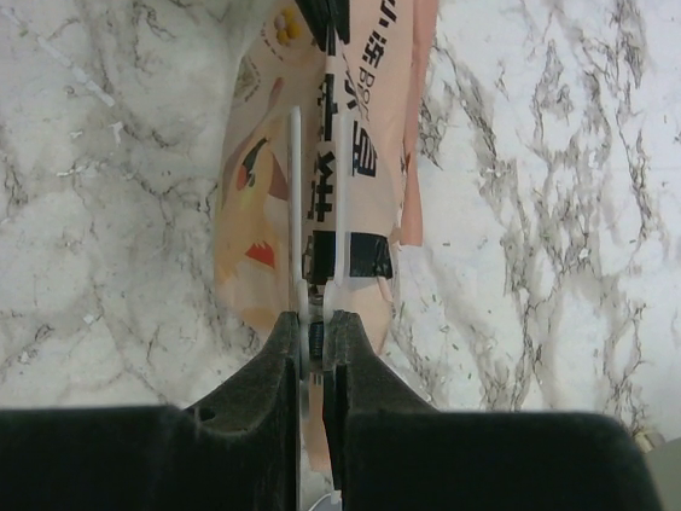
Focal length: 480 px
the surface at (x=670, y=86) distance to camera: 457 mm
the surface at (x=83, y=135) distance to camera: 325 mm
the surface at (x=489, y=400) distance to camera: 396 mm
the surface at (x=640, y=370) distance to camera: 437 mm
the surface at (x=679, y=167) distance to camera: 456 mm
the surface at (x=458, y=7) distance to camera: 400 mm
